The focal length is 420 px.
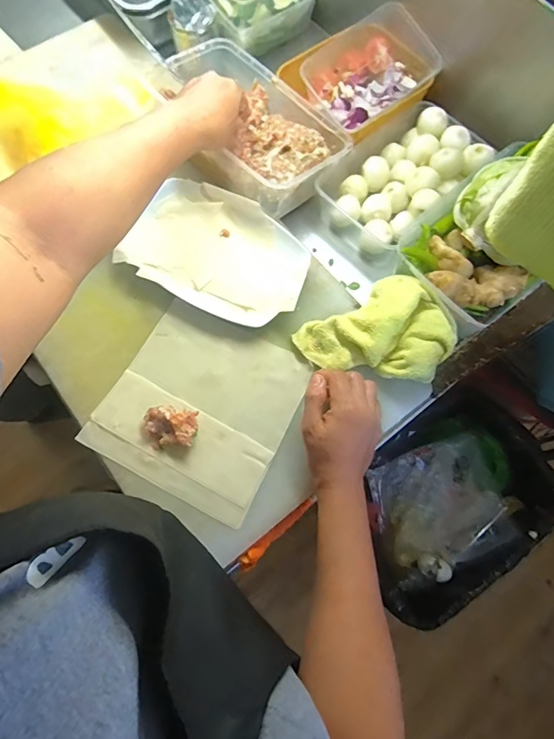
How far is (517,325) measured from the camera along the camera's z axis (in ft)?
1.130

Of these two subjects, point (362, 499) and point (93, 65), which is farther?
point (93, 65)

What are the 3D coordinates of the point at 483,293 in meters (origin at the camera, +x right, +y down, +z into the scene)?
(0.256, -0.093, 0.516)

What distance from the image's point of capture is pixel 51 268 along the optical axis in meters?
0.294

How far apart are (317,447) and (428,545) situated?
0.548 m

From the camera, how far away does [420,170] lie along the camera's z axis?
568 mm

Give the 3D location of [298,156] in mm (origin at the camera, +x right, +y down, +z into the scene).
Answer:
(27, -274, 536)

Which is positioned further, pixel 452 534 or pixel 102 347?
pixel 452 534

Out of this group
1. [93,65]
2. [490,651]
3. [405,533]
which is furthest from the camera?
[490,651]

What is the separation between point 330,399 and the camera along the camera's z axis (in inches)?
17.18

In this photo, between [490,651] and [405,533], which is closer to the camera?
[405,533]

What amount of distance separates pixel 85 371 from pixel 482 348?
0.439 meters

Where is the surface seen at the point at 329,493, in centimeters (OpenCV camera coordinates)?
(5.2, 12.3, 41.5)

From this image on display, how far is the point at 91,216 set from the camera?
1.071ft

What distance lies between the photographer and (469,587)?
74.0cm

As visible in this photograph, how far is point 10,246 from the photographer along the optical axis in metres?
0.259

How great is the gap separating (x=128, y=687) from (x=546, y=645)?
4.891ft

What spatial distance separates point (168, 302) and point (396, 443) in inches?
20.94

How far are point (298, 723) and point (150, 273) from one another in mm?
456

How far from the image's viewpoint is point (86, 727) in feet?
0.509

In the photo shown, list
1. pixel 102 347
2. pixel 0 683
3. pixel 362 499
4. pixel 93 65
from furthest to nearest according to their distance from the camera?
pixel 93 65 → pixel 102 347 → pixel 362 499 → pixel 0 683

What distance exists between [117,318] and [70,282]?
0.214 metres

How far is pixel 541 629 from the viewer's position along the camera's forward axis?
1235 millimetres
